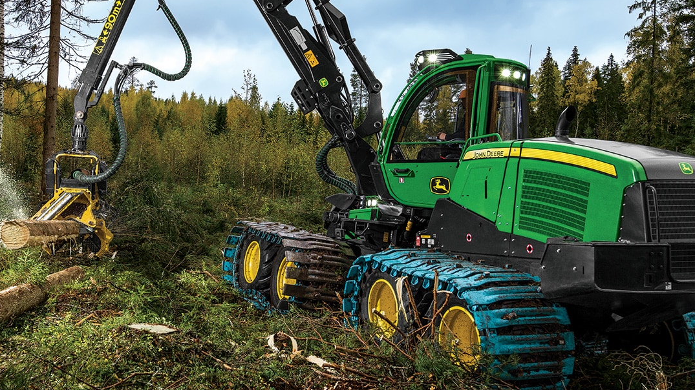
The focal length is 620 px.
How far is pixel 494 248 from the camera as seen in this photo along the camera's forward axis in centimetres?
509

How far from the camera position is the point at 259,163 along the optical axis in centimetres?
1831

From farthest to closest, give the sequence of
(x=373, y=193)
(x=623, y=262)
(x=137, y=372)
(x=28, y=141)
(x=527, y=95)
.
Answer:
(x=28, y=141)
(x=373, y=193)
(x=527, y=95)
(x=137, y=372)
(x=623, y=262)

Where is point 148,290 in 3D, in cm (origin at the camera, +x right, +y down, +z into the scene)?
(-230, 111, 725)

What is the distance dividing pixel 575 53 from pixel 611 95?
13.7 m

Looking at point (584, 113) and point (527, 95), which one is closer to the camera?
point (527, 95)

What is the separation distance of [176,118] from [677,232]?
30.7m

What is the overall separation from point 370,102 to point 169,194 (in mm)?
7134

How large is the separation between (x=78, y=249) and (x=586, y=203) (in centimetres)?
731

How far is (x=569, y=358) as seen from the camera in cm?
410

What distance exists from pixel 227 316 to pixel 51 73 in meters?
9.74

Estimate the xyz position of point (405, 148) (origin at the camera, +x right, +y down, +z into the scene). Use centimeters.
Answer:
(64, -52, 685)

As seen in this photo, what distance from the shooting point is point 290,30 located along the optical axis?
797 centimetres

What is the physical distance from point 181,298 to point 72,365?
3.11 metres

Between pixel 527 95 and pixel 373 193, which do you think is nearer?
pixel 527 95

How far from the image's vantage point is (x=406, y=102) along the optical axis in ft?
22.2

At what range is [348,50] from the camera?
7.78 meters

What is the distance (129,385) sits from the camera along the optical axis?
171 inches

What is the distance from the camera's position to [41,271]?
669 cm

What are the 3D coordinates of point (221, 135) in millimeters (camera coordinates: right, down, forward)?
(-3931, -1849, 19463)

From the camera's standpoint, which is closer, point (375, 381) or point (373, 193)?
point (375, 381)

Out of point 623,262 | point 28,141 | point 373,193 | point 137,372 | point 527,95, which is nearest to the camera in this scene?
point 623,262

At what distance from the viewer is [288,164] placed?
18213 millimetres
